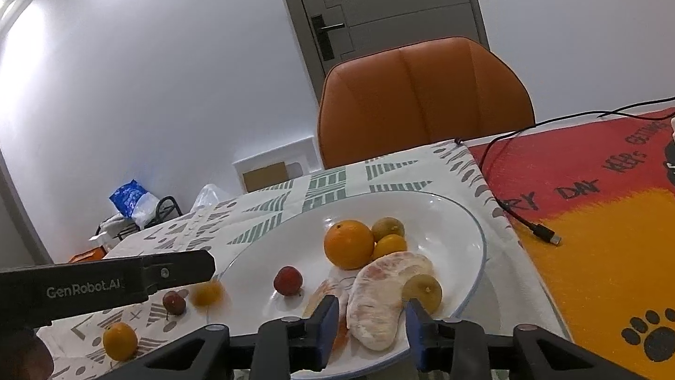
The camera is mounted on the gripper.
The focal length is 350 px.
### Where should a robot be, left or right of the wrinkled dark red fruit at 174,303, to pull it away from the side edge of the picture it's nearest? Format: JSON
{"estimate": "right"}

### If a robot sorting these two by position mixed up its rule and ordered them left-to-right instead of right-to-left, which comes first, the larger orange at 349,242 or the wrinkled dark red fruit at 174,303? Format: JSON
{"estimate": "the wrinkled dark red fruit"}

